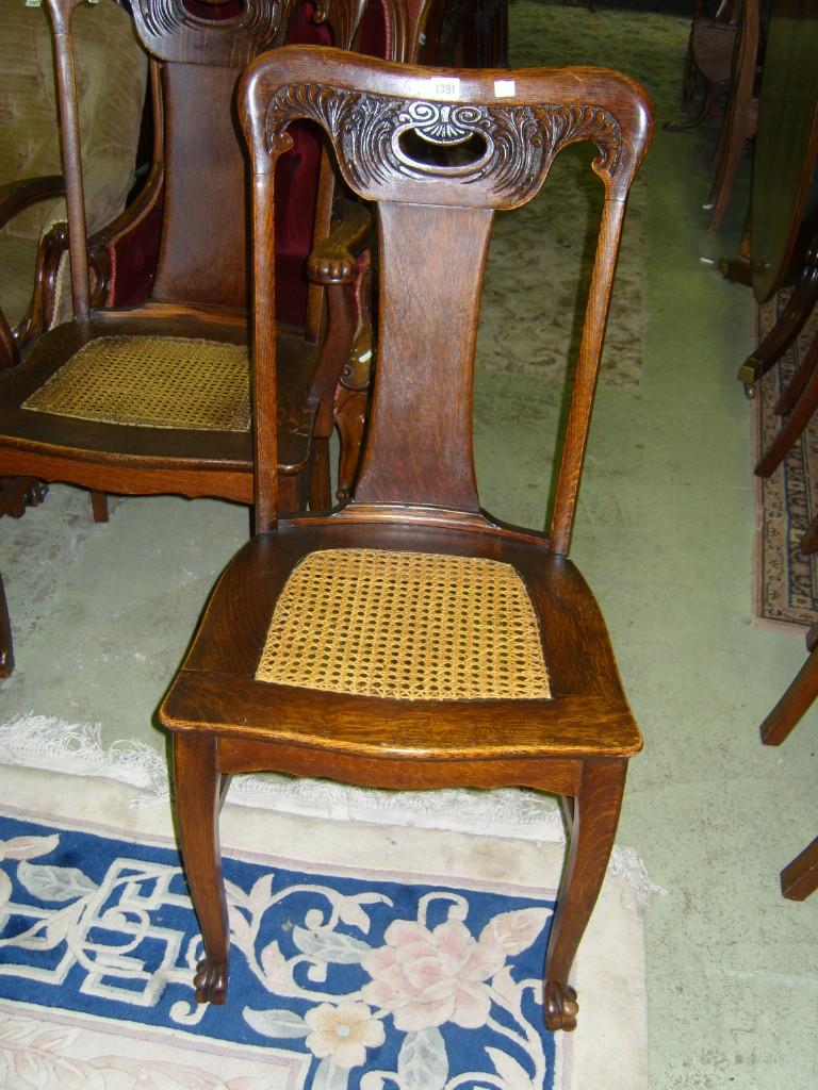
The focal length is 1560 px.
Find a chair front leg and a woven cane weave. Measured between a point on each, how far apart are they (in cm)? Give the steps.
Chair front leg: at (582, 880), depth: about 157.7 cm
Woven cane weave: at (406, 628), depth: about 161.0 cm
Offset across the image: about 31.1 cm
Depth offset = 161.0 - 157.7 = 3.3 cm
Straight-line distance = sqrt(offset across the image^2 + depth offset^2) = sqrt(31.1^2 + 3.3^2) = 31.3 cm
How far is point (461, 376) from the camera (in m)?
1.705
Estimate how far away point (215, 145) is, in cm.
213.0
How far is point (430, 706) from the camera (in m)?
1.516
